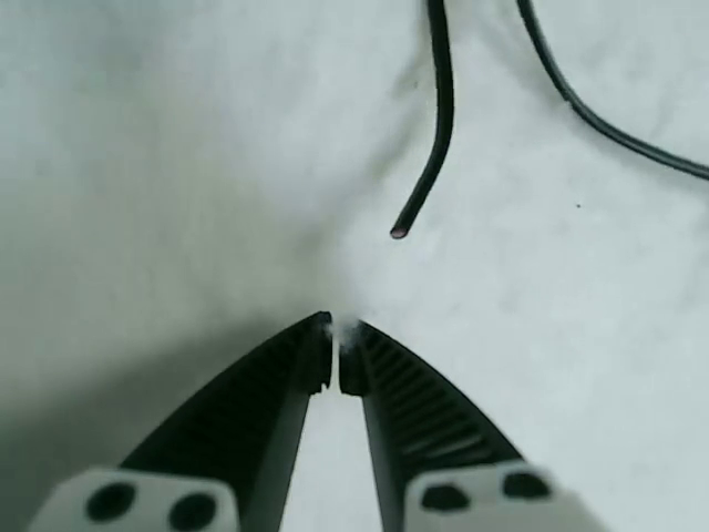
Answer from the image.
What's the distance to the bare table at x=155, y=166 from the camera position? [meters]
about 0.13 meters

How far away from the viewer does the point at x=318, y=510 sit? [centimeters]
about 13 centimeters

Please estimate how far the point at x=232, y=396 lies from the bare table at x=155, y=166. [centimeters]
about 6 centimeters

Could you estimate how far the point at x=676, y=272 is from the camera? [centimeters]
about 16 centimeters

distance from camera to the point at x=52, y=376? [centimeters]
about 12 centimeters

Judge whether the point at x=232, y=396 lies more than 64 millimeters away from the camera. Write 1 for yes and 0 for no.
1

